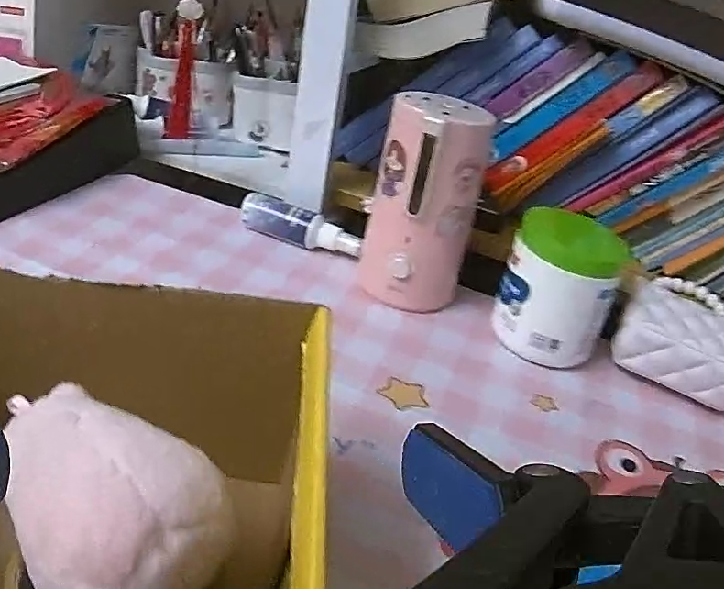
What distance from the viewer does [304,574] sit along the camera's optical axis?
0.638 feet

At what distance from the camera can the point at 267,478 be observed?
0.36 meters

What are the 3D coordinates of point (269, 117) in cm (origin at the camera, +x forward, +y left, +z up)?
(80.8, 10.8, 21.4)

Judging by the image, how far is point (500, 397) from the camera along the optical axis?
486 mm

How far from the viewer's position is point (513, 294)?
20.73 inches

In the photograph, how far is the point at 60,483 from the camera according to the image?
202 mm

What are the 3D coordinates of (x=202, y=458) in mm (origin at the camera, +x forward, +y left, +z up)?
(228, 54, -57)

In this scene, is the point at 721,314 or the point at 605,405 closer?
the point at 605,405

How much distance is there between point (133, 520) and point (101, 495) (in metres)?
0.01

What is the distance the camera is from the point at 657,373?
523 millimetres

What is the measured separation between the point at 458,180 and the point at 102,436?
1.182ft

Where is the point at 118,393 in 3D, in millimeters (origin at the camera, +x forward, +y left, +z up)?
(327, 121, -51)

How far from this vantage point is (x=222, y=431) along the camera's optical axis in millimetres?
341

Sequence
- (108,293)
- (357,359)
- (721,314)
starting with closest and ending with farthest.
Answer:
(108,293)
(357,359)
(721,314)

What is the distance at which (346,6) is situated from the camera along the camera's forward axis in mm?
552

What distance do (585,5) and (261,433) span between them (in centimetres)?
50.2

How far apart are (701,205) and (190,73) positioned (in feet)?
1.69

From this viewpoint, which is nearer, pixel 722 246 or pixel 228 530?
pixel 228 530

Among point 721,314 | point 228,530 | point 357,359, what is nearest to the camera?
point 228,530

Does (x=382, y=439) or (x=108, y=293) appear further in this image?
(x=382, y=439)

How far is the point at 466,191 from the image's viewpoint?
52.0 centimetres

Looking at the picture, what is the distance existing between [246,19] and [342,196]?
1.245ft

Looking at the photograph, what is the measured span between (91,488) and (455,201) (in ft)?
1.25
